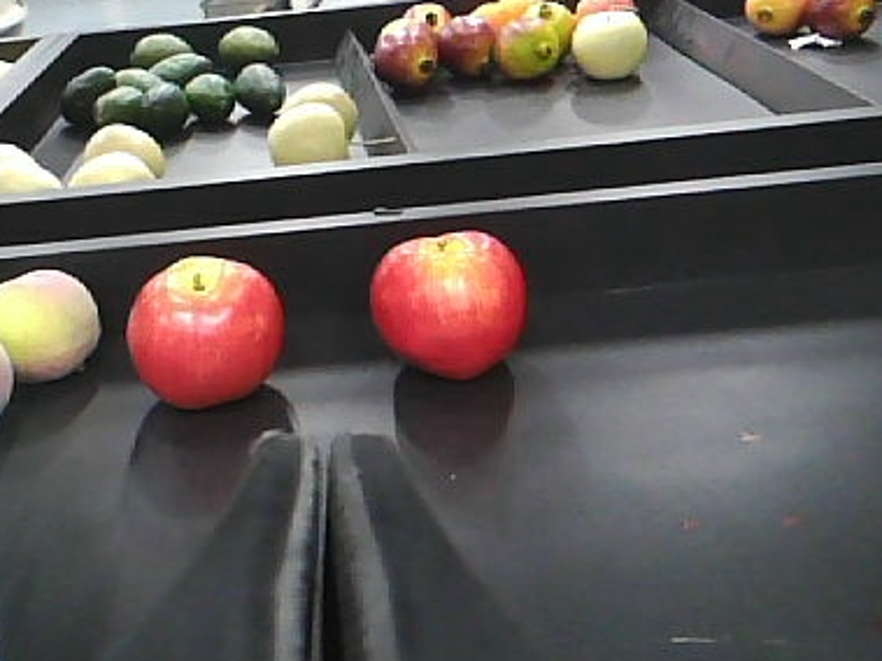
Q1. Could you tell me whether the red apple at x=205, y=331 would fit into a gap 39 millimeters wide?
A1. No

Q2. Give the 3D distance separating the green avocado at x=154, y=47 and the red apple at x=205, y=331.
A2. Approximately 894 millimeters

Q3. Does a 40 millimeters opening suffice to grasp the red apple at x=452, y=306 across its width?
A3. No

